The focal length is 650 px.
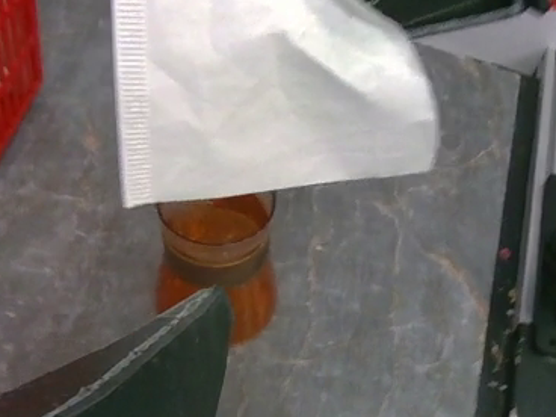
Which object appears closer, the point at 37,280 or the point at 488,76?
the point at 37,280

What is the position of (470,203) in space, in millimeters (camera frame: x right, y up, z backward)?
(181, 5, -592)

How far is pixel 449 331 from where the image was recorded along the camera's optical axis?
51.1cm

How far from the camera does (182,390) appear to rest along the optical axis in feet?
0.389

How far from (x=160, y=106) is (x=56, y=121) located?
42.5cm

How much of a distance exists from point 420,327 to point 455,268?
0.068 meters

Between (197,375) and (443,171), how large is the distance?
52.1 centimetres

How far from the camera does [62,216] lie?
0.555 m

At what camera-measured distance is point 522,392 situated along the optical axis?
480 mm

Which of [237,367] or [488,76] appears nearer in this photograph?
[237,367]

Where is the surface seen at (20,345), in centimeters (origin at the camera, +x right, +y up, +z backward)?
(-17.4, -9.5, -49.0)

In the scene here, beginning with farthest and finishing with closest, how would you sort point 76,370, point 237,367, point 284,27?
1. point 237,367
2. point 284,27
3. point 76,370

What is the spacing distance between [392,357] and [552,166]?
0.279 metres

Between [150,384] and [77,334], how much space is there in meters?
0.413

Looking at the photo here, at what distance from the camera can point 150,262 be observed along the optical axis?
1.757 feet

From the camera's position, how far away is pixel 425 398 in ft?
1.566

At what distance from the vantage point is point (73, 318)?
0.504 meters

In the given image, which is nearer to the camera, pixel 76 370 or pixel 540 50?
pixel 76 370

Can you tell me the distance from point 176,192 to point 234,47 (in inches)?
2.17

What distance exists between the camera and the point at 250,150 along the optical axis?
233 mm

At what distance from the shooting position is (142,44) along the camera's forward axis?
8.27 inches

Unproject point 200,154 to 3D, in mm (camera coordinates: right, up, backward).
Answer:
(-25, 18, -230)

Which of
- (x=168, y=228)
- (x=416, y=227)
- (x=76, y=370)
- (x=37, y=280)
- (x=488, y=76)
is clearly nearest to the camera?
(x=76, y=370)
